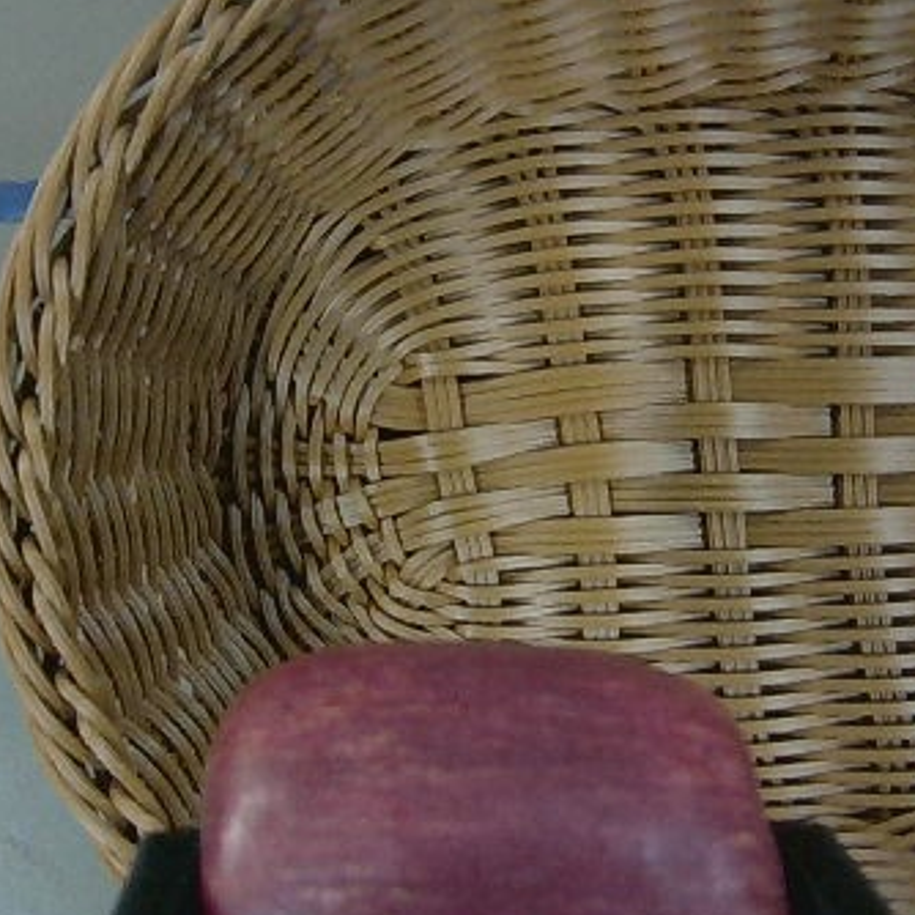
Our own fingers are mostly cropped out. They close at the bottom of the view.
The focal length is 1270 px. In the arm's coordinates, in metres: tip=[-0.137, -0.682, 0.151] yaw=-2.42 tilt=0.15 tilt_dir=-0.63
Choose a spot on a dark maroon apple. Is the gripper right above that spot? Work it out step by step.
Dark maroon apple: at (489, 864)
Spot straight below the gripper: (485, 894)
Gap right in the image ≈ 0.000 m
Gap up in the image ≈ 0.012 m
Image right, in the arm's axes = (cos(yaw), sin(yaw)) = (cos(-2.42), sin(-2.42)) = (-0.751, -0.661)
Image up, in the arm's axes = (-sin(yaw), cos(yaw)) = (0.661, -0.751)
Move = gap right × image right + gap up × image up = 0.000 × (-0.751, -0.661) + 0.012 × (0.661, -0.751) = (0.008, -0.009) m
New position = tip + move = (-0.137, -0.682) + (0.008, -0.009) = (-0.129, -0.691) m
Length of the move = √(0.008² + (-0.009)²) = 0.012 m
Lined up (within 0.02 m)? 0.012 < 0.02, so yes
